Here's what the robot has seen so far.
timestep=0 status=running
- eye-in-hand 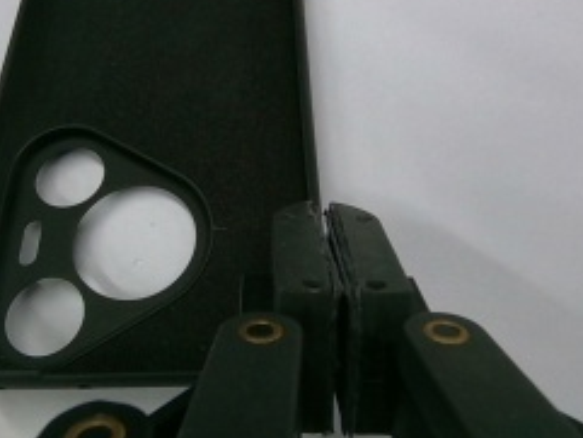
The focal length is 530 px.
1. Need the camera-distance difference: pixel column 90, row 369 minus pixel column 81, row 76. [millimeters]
-43 millimetres
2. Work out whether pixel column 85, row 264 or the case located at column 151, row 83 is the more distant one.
the case located at column 151, row 83
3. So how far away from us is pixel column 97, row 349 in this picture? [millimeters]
94 millimetres
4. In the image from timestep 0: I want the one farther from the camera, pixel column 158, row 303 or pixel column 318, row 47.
pixel column 318, row 47
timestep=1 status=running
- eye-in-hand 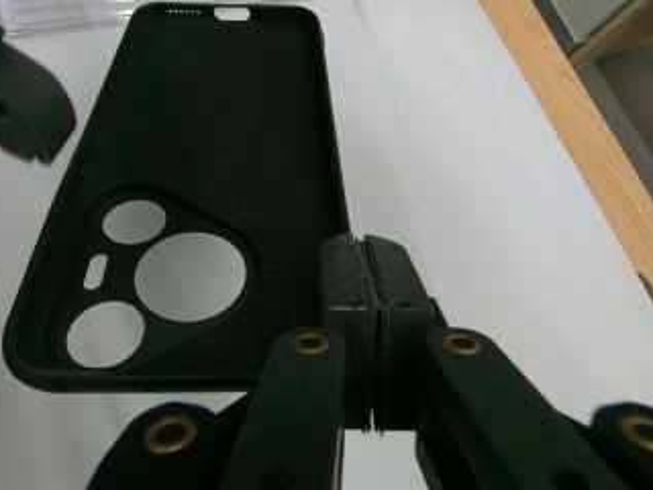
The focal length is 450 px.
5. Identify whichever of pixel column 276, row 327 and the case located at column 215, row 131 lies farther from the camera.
the case located at column 215, row 131
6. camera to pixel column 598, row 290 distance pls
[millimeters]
336 millimetres
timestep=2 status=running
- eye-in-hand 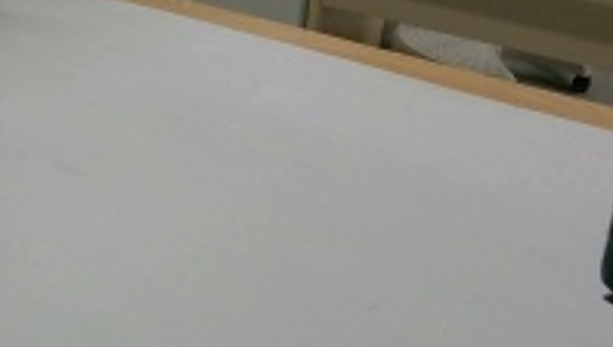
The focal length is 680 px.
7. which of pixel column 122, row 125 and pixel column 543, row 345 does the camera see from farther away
pixel column 122, row 125
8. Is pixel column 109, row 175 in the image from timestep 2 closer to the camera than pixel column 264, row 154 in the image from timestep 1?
no
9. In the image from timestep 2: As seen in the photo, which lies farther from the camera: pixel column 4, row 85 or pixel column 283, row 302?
pixel column 4, row 85
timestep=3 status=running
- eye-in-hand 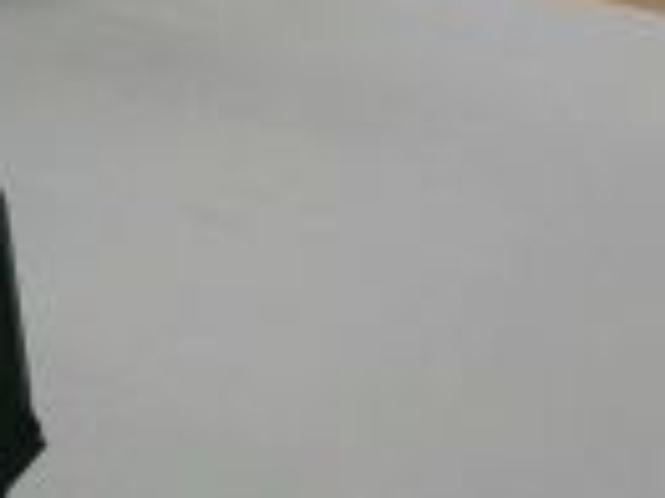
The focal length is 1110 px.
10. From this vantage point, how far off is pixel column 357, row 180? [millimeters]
334 millimetres
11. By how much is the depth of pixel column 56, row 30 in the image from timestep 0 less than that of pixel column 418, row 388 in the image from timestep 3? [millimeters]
107 millimetres
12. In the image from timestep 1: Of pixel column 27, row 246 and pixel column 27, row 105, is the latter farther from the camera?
no
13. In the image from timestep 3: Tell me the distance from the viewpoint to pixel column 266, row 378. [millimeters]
258 millimetres
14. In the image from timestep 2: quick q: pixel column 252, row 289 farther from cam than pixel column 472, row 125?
no
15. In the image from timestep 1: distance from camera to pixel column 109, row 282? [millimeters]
93 millimetres
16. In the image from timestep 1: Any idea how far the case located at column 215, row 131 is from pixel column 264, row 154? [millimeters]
19 millimetres
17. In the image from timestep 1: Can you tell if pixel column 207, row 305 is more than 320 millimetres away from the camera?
no
